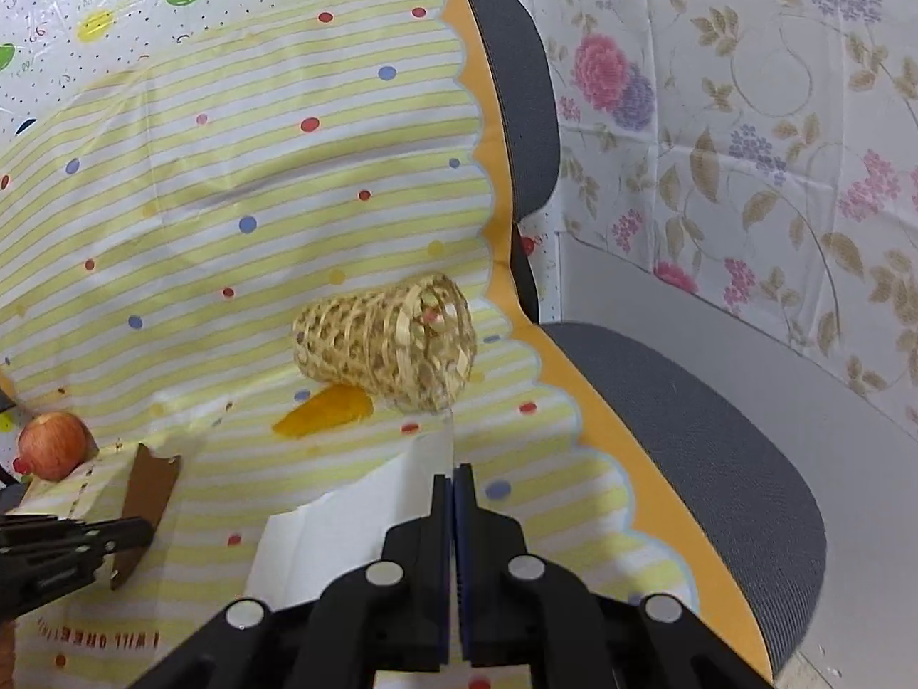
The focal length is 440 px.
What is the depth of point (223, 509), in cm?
25.5
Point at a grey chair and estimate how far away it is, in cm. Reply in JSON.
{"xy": [695, 413], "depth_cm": 25.2}
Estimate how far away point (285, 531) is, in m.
0.223
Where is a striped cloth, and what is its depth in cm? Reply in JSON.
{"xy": [247, 185], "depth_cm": 30.7}
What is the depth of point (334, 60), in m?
0.290
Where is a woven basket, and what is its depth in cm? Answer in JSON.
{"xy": [389, 342], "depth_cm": 28.0}
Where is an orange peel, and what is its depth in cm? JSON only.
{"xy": [325, 413], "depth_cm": 33.2}
